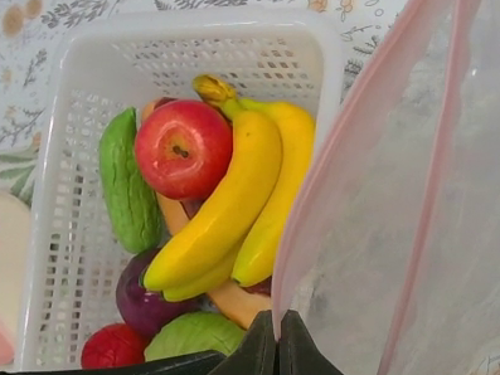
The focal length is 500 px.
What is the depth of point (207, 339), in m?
0.375
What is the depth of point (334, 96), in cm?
30.1
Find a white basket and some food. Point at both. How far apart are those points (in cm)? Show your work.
White basket: at (120, 63), depth: about 41.6 cm
Food: at (130, 201), depth: about 43.4 cm
Difference in the image plane: about 11.6 cm
Depth difference = 43.4 - 41.6 = 1.8 cm
Distance = sqrt(difference in the image plane^2 + depth difference^2) = sqrt(11.6^2 + 1.8^2) = 11.7 cm
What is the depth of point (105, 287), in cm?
47.7
